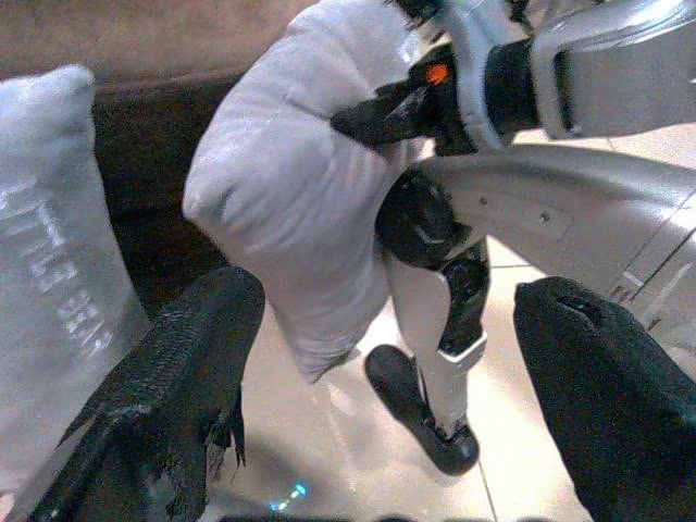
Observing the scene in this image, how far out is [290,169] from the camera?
28.9cm

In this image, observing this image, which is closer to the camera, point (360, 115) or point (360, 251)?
point (360, 115)

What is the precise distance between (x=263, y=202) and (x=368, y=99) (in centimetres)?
10.0

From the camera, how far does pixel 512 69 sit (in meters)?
0.23

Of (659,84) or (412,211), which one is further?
(412,211)

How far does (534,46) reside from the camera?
0.695 feet

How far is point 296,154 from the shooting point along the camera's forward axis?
0.951 ft

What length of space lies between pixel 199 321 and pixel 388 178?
0.937ft

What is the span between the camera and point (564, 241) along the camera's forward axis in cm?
27.7

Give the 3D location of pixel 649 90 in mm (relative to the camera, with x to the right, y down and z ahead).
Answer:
(128, -74, 189)

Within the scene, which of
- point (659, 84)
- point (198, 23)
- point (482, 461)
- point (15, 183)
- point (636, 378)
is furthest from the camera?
point (482, 461)

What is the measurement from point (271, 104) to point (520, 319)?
0.24 m

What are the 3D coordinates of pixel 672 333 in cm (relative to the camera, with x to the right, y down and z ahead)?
(17.2, 3.8, 23.6)

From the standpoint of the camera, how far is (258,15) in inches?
13.01

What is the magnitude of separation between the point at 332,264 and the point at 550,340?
0.924 feet

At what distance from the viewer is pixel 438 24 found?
23.4cm

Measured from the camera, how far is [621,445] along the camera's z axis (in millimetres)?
68

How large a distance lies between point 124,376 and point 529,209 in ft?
0.93

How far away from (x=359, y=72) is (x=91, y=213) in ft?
0.66

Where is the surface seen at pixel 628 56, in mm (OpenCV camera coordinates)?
(116, -86, 184)

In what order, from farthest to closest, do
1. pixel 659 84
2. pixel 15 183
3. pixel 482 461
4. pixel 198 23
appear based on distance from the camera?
pixel 482 461
pixel 198 23
pixel 15 183
pixel 659 84

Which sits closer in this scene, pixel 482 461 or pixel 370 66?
pixel 370 66

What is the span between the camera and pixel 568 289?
87 millimetres
